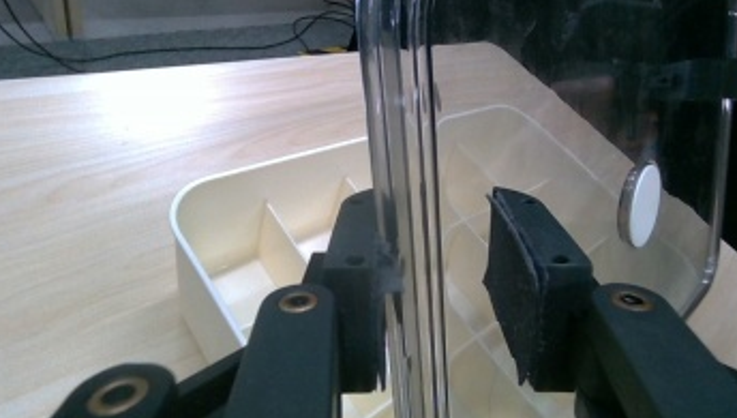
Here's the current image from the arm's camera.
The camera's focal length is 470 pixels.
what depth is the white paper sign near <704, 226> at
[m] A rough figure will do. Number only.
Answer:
not found
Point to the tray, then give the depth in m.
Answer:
<198, 206>, 0.23 meters
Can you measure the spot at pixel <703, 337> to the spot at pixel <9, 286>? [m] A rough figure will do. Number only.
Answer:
0.50
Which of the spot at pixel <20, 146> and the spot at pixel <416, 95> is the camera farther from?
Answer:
spot at pixel <20, 146>
